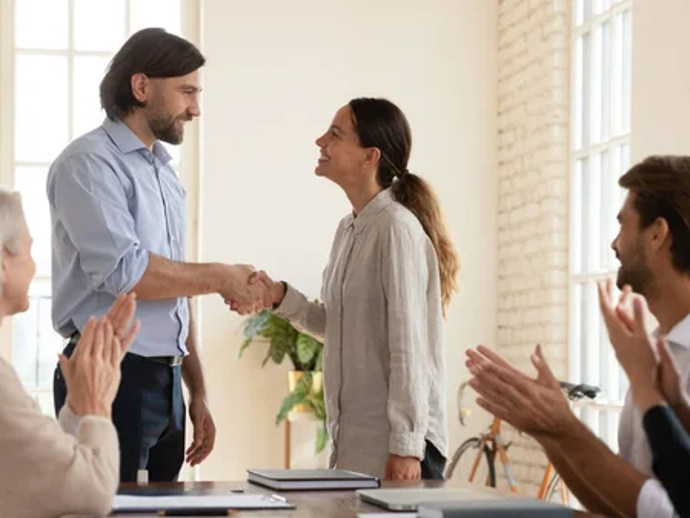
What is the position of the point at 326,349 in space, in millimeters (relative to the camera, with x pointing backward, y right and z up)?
(-3838, -54, -265)

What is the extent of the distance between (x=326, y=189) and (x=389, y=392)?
15.2 feet

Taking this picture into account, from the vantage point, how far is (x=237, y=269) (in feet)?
13.1

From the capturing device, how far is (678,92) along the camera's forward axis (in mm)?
5916

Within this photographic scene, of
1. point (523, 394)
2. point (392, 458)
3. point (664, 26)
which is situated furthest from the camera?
point (664, 26)

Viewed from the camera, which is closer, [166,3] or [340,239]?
[340,239]

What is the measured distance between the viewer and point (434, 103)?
27.5 feet

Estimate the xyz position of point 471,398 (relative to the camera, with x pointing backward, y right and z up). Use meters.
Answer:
(-8.18, 0.78, -0.87)

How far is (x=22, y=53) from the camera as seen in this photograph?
802cm

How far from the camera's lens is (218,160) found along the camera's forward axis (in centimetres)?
808

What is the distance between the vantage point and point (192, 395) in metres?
4.01

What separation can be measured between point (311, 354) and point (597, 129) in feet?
6.75

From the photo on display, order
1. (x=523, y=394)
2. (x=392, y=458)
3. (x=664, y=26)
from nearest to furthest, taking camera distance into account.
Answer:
(x=523, y=394)
(x=392, y=458)
(x=664, y=26)

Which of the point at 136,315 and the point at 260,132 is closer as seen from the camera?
the point at 136,315

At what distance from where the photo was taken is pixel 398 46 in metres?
8.36

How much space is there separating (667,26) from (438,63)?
2.54 m

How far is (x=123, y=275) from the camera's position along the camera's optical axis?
11.6 feet

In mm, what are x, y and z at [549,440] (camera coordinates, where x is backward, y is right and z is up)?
(-2545, 396, -351)

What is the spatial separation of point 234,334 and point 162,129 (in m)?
4.18

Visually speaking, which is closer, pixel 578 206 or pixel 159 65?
pixel 159 65

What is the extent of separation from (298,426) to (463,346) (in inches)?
49.5

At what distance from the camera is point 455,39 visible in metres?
8.45

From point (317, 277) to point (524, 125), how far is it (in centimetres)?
157
